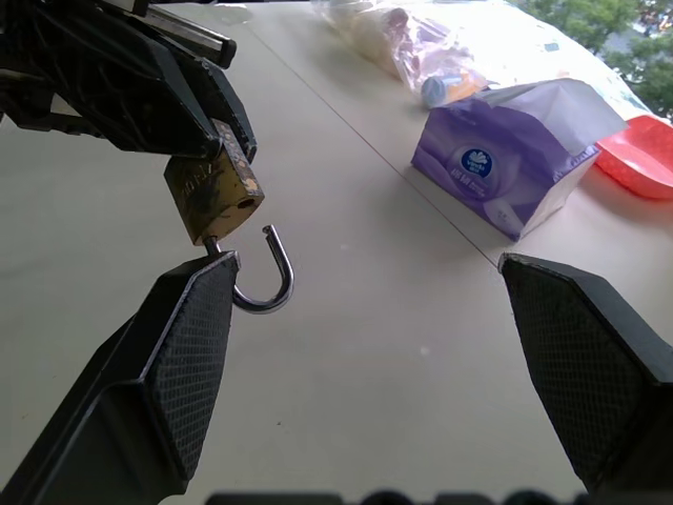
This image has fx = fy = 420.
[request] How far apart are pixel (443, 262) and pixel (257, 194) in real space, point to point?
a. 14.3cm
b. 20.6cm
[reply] b.
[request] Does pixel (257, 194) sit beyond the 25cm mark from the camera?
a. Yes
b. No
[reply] b.
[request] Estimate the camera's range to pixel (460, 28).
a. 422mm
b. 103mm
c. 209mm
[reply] a.
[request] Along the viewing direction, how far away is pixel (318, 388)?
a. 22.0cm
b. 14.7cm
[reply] a.
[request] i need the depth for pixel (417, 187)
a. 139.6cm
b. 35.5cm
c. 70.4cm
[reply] b.
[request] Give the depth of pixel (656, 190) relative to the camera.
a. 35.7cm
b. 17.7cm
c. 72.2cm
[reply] a.
